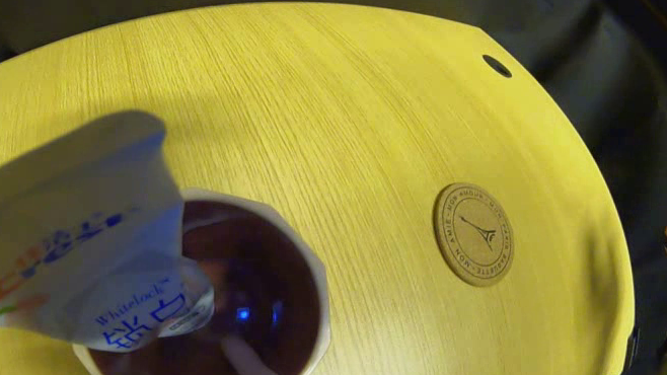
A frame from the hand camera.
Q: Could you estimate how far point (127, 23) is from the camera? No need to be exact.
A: Its depth is about 27 cm.
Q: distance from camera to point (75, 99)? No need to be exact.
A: 21 cm, roughly.
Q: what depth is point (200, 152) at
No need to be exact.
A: Estimated at 21 cm.
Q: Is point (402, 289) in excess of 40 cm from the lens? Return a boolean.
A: false
